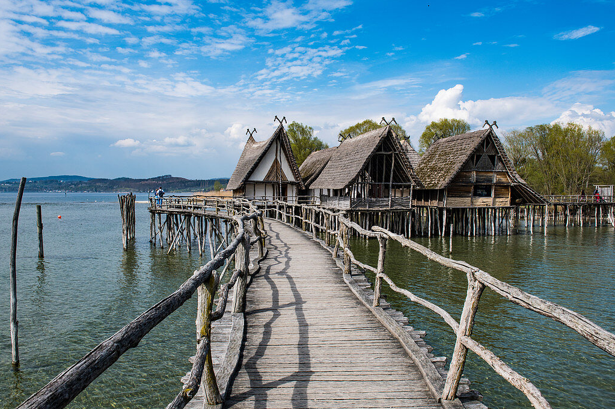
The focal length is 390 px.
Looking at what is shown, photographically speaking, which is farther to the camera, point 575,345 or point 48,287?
point 48,287

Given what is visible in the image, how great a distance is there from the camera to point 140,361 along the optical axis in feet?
24.0

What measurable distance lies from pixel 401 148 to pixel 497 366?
21.3 metres

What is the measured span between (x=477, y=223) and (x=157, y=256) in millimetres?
22037

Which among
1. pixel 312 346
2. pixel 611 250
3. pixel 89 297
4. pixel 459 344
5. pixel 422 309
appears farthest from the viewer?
pixel 611 250

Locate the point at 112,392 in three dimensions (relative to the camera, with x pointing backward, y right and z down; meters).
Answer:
(-6.29, -3.15, 3.05)

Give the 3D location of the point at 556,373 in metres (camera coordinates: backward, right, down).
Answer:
(-6.91, 4.39, 2.99)

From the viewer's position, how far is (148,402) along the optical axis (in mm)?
5944

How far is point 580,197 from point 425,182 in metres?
19.4

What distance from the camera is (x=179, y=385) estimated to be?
21.0ft

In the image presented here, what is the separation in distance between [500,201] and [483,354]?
2704 centimetres

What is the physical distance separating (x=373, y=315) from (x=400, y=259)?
39.3 ft

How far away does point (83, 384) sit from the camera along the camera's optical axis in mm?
1589

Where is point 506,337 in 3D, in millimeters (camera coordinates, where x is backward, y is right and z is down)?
(-8360, 4241, 2846)

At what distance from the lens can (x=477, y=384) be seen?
6.31 metres

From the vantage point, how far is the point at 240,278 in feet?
18.1

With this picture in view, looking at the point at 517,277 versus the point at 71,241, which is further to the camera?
the point at 71,241

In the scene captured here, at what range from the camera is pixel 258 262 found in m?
9.01

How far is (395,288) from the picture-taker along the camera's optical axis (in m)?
5.46

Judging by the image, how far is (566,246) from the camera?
2193cm

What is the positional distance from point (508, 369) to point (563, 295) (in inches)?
435

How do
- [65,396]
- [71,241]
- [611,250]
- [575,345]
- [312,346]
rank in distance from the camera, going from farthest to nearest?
[71,241] → [611,250] → [575,345] → [312,346] → [65,396]

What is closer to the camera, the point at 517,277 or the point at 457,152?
the point at 517,277
